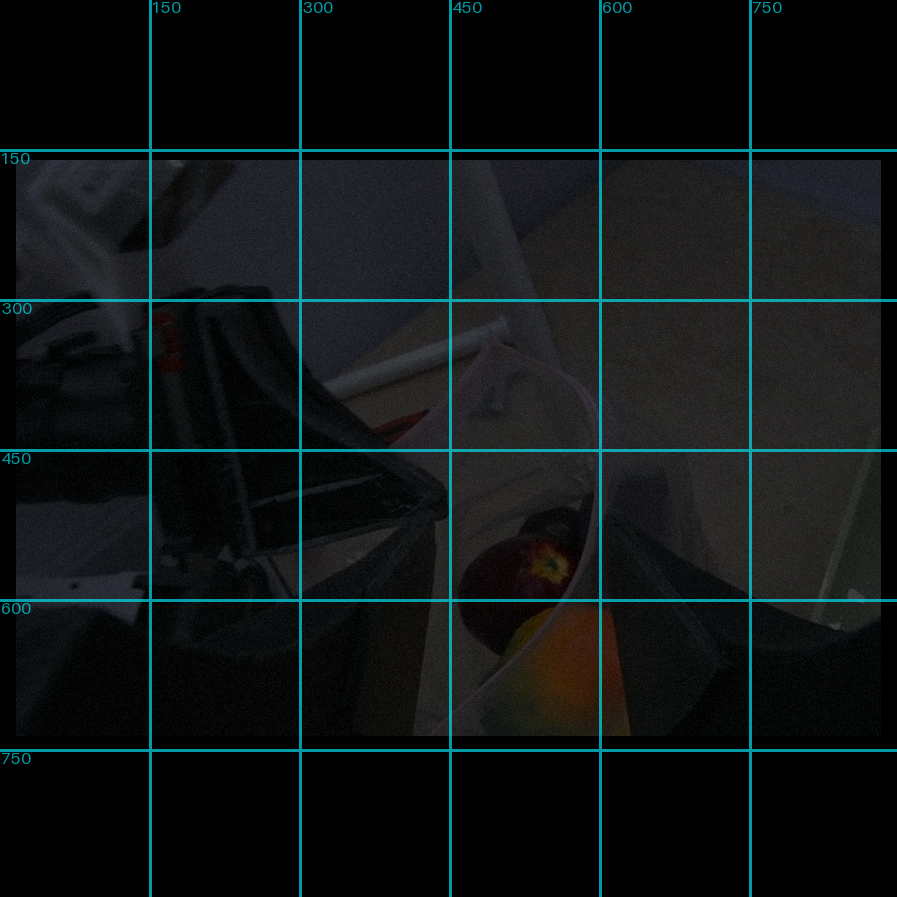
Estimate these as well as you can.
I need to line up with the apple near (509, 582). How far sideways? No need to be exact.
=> 7 mm left
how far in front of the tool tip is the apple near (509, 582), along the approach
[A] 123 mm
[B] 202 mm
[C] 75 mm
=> [C] 75 mm
